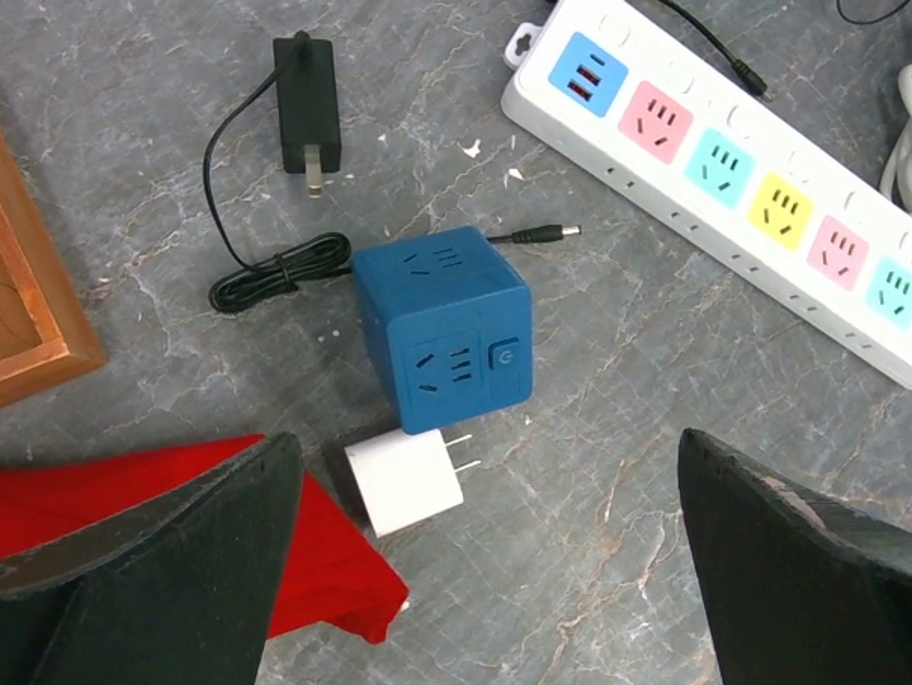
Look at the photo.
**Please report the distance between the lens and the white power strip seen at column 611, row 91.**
Approximately 32.6 cm.

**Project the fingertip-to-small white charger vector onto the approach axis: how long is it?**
Approximately 6.6 cm.

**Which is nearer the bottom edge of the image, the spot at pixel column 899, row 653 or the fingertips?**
The spot at pixel column 899, row 653.

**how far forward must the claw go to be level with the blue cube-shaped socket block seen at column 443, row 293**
Approximately 9.8 cm.

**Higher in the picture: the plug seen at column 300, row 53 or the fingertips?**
The plug seen at column 300, row 53.

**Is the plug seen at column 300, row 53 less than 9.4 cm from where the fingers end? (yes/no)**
No.

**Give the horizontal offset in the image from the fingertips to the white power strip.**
Right by 6.1 cm.

